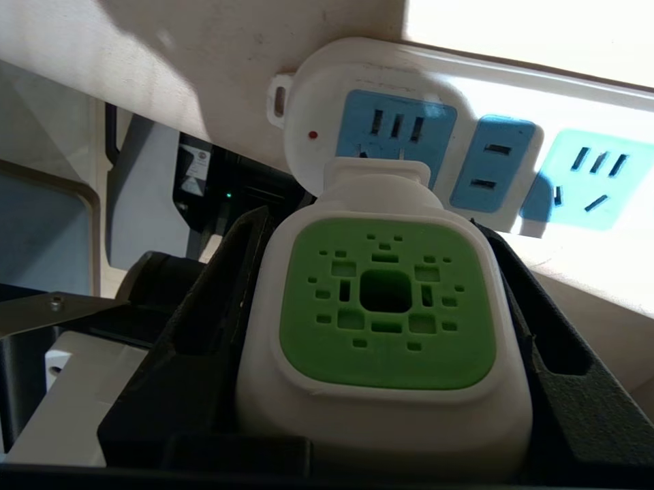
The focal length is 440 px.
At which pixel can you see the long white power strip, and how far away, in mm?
(505, 156), 163 mm

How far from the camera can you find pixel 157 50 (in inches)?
7.37

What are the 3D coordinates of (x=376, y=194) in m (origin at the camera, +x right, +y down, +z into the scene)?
(0.012, -0.012, 0.109)

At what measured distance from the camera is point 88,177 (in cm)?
98.8

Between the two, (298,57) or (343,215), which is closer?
(343,215)

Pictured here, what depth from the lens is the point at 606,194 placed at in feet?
0.553

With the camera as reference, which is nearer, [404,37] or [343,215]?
[343,215]

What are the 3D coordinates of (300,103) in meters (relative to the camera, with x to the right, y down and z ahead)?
(-0.009, -0.050, 0.158)

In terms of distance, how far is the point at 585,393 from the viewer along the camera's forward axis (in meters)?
0.072

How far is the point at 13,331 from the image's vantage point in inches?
12.79

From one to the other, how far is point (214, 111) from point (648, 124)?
0.169 metres

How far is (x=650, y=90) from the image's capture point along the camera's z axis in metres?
0.161

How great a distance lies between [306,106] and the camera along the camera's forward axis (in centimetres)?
15.8

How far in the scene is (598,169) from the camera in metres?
0.163

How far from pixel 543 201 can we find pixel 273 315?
0.137 meters

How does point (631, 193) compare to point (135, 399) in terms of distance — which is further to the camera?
point (631, 193)

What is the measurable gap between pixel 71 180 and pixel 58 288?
0.235 meters

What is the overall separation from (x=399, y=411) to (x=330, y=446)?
0.038 ft
